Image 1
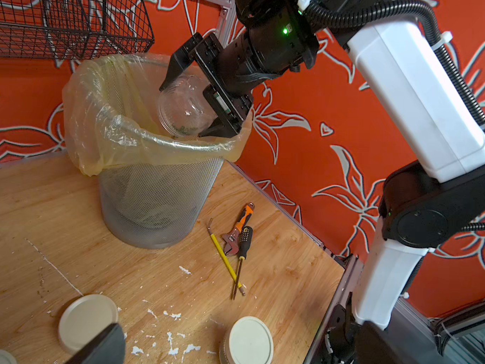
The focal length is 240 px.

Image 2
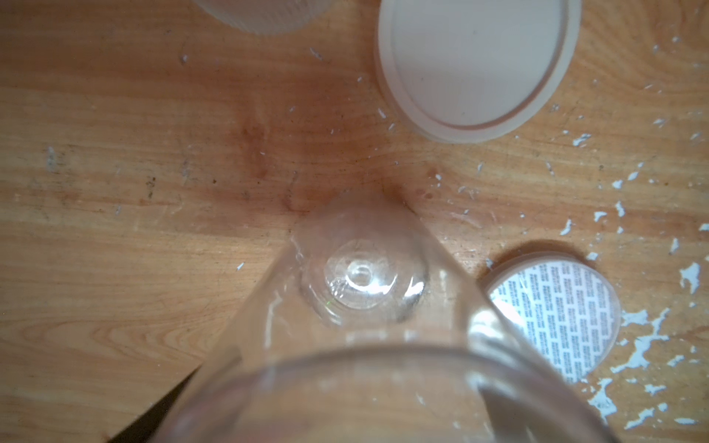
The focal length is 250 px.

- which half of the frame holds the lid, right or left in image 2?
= right
